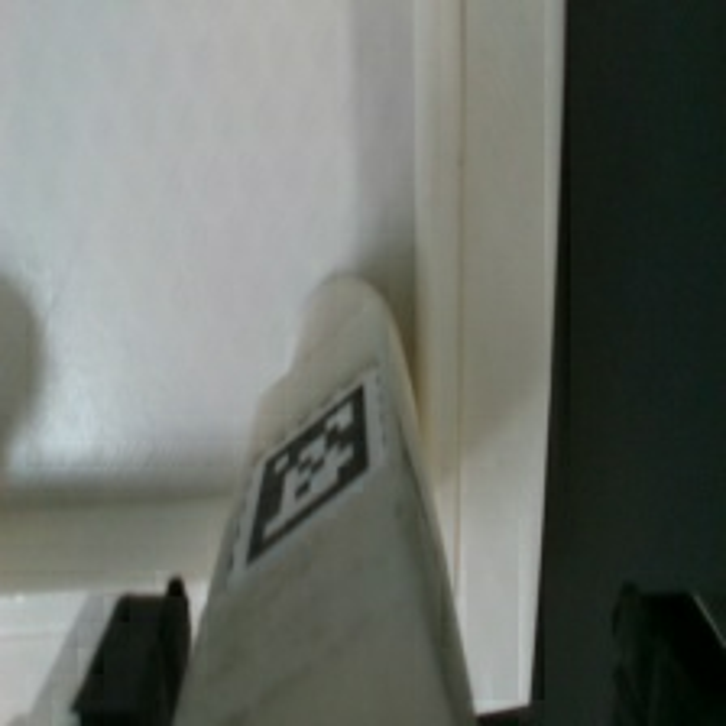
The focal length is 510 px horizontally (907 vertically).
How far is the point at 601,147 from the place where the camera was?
5.39 inches

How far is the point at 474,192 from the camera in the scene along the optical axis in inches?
4.31

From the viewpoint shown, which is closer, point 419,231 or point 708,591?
point 419,231

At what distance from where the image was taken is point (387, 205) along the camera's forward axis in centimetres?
13.6

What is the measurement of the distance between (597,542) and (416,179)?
0.086 m

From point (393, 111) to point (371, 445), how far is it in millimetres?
68

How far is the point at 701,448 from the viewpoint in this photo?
0.155m

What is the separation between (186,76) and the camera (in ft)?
0.419

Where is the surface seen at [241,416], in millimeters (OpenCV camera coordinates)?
(-36, 9, 144)

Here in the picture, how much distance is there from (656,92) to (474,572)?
0.085 meters

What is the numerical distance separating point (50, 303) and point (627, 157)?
15.5 cm

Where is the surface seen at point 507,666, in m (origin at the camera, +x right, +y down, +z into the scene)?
(0.036, 0.045, 0.132)

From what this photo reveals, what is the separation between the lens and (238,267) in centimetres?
13.7

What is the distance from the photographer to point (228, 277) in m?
0.137

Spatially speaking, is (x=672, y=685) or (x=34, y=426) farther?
(x=34, y=426)

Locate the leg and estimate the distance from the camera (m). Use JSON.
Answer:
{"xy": [325, 487], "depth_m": 0.078}

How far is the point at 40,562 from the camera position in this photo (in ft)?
0.436

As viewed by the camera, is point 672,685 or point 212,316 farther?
point 212,316
